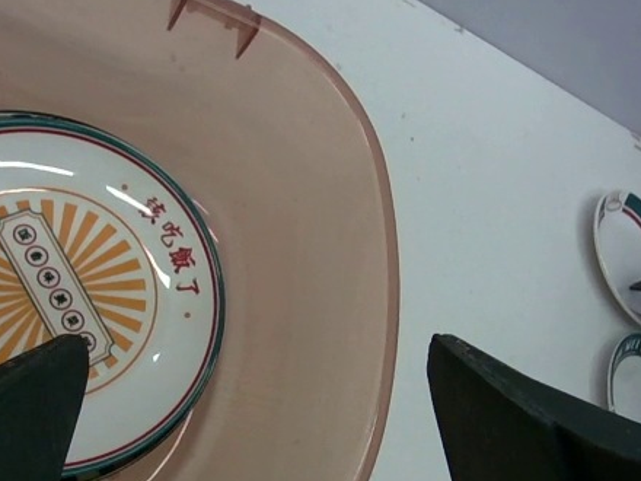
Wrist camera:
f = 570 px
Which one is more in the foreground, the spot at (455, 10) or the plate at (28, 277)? the plate at (28, 277)
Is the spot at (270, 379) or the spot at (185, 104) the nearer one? the spot at (185, 104)
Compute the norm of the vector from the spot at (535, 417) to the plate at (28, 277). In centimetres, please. about 28.9 cm
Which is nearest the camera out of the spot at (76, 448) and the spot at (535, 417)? the spot at (535, 417)
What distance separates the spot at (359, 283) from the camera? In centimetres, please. about 32.2 cm
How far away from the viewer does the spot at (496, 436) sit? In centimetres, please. about 10.5 cm
